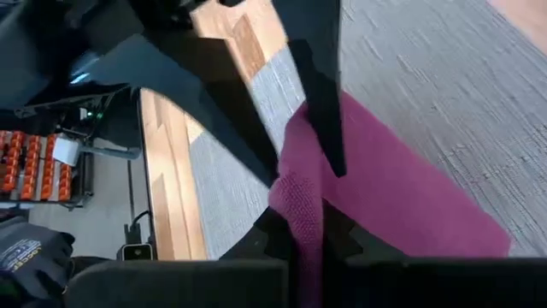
From the camera's point of view, is pixel (270, 44) or pixel (170, 42) farther away?
[A] pixel (270, 44) [B] pixel (170, 42)
-> [A] pixel (270, 44)
Determine whether pixel (312, 97) is located at a distance greater than 6.2 cm from the camera.
[A] Yes [B] No
-> [A] Yes
Pixel (185, 225) closer than 20 cm to the lens?
[A] Yes [B] No
-> [B] No
ok so pixel (280, 138) and pixel (202, 216), which one is further away from the camera in this shot
[A] pixel (202, 216) [B] pixel (280, 138)
-> [A] pixel (202, 216)
